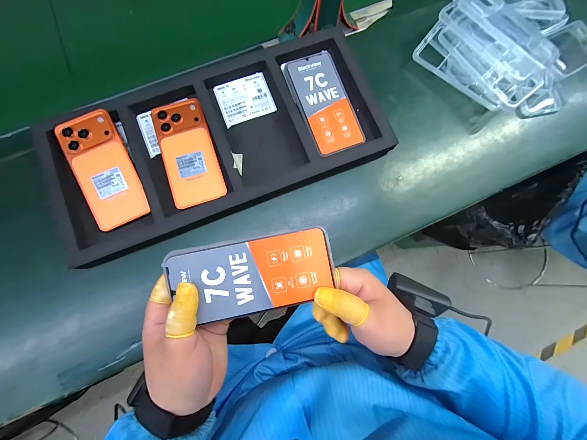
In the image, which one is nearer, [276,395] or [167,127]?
[276,395]

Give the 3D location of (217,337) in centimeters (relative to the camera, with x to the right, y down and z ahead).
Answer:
(-8.5, 13.2, 29.5)

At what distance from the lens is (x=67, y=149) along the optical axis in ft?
1.221

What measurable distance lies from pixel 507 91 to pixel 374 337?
0.427 metres

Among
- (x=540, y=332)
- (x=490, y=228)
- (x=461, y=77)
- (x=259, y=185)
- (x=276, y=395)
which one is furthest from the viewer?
(x=540, y=332)

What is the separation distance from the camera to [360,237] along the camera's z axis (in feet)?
1.299

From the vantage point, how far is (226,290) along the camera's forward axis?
10.34 inches

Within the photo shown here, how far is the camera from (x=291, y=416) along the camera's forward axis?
0.845 feet

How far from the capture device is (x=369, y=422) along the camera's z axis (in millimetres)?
252

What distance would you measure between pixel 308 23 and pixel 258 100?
0.471ft

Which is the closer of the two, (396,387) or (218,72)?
(396,387)

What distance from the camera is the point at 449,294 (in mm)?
1172

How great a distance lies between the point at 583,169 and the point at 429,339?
2.194 feet

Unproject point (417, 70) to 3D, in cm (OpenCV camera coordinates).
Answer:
(21.3, -25.9, 45.3)

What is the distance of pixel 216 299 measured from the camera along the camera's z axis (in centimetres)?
26.3

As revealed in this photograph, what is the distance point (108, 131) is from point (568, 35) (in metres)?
0.827

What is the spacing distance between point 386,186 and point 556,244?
29.06 inches

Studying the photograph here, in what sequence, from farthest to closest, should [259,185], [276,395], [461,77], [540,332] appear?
[540,332] > [461,77] > [259,185] > [276,395]

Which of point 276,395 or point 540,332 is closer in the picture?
point 276,395

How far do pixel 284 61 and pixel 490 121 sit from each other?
36.7cm

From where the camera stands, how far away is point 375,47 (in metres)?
0.456

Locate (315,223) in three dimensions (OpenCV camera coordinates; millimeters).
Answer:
(33, 6, 400)

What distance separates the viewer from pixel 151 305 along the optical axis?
0.264 meters
